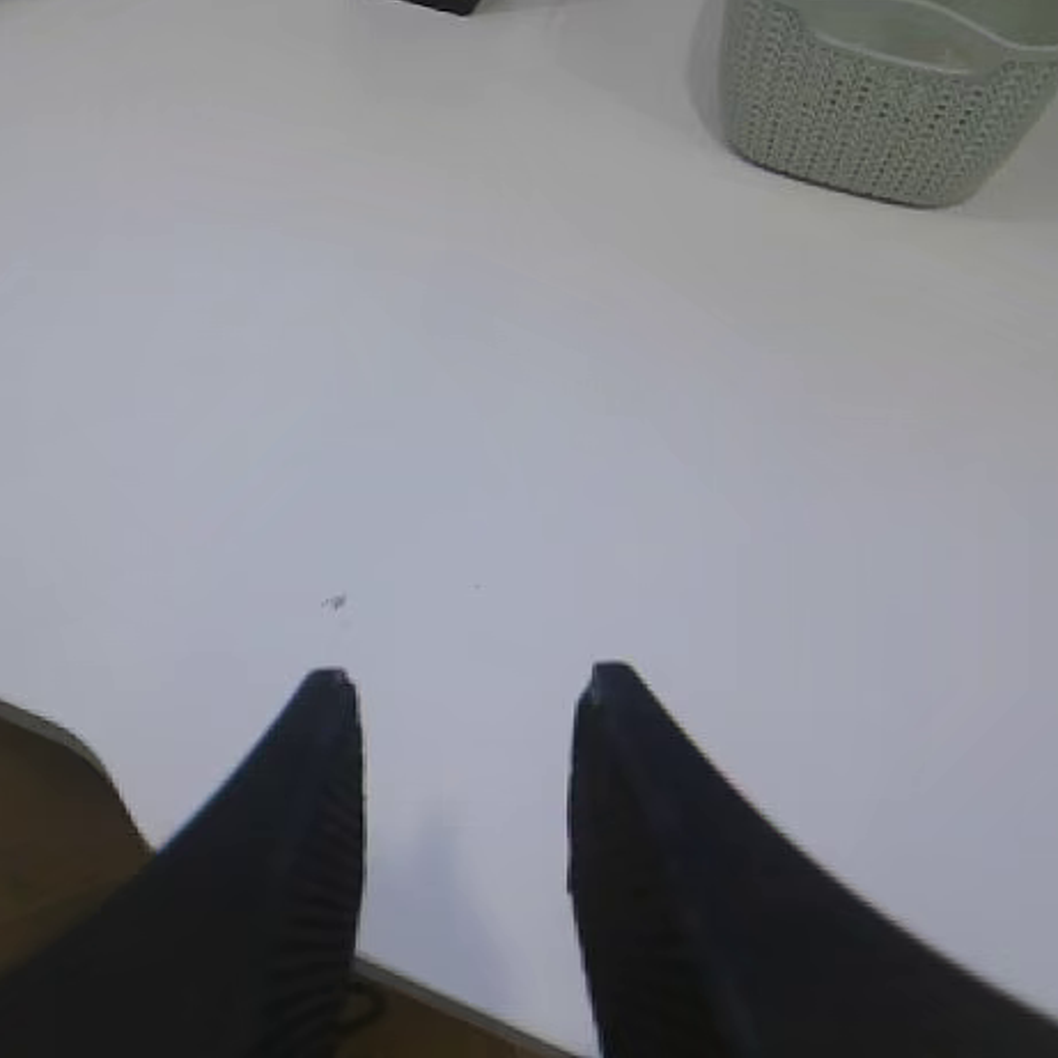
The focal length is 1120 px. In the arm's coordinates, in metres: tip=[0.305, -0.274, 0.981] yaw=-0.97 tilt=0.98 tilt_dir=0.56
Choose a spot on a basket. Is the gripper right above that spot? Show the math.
Basket: at (884, 76)
Spot straight below the gripper: (403, 980)
Offset right in the image ≈ 0.192 m
Offset up in the image ≈ 0.335 m
Image right, in the arm's axes = (cos(yaw), sin(yaw)) = (cos(-0.97), sin(-0.97)) = (0.565, -0.825)
Image up, in the arm's axes = (-sin(yaw), cos(yaw)) = (0.825, 0.565)
Move = offset right × image right + offset up × image up = 0.192 × (0.565, -0.825) + 0.335 × (0.825, 0.565) = (0.385, 0.031) m
New position = tip + move = (0.305, -0.274) + (0.385, 0.031) = (0.690, -0.243) m
Length of the move = √(0.385² + 0.031²) = 0.386 m
Lined up (within 0.02 m)? 0.386 ≥ 0.02, so no
